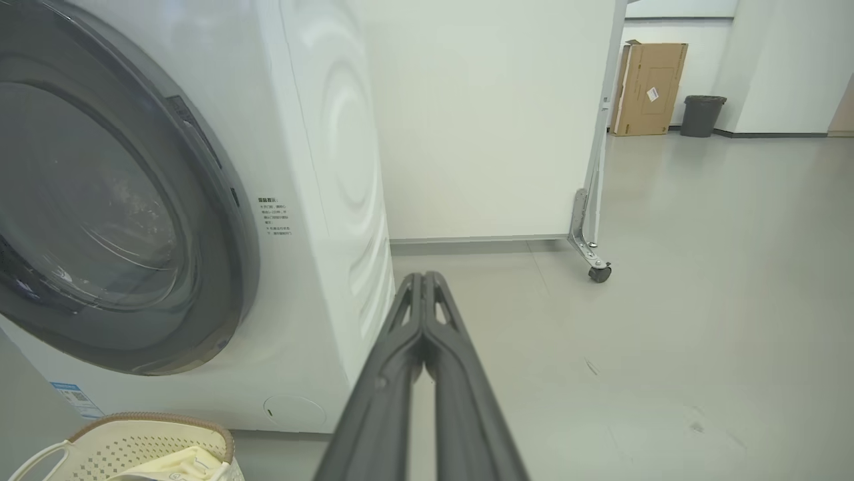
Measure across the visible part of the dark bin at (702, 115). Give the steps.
Real size ≈ 25.8 cm
Endpoints: (684, 113), (717, 118)
Apparent size = √((717 − 684)² + (118 − 113)²) = 33 px
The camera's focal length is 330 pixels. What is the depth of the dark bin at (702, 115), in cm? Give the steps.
Distance from the camera = focal length × real size / apparent size = 330 × 25.8 / 33 = 258.0 cm
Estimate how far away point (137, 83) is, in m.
0.28
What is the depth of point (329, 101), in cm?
41.2
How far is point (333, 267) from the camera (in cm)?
43.5
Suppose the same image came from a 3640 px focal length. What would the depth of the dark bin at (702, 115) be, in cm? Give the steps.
Distance from the camera = focal length × real size / apparent size = 3640 × 25.8 / 33 = 2845.8 cm
